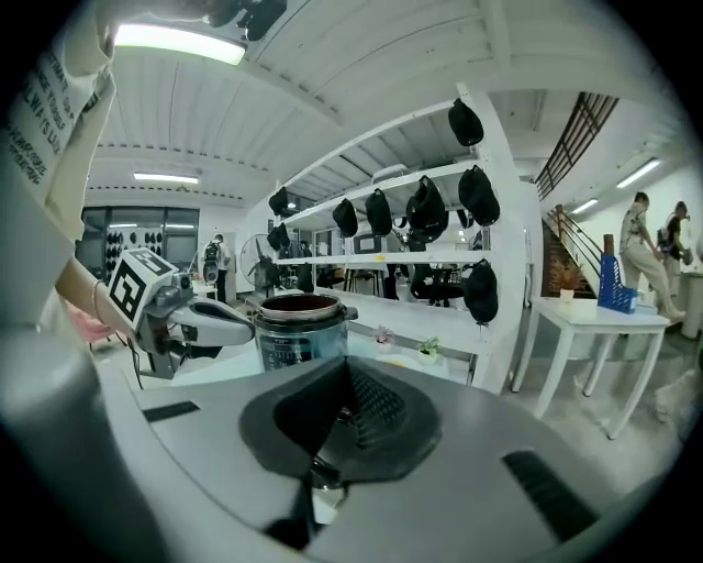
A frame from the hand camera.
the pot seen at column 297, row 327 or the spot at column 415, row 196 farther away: The spot at column 415, row 196.
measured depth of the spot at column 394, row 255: 87.8 cm.
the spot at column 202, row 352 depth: 14.2 cm.
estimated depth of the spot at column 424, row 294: 167.4 cm.
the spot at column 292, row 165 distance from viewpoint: 265.1 cm.
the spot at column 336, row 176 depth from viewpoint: 149.6 cm.
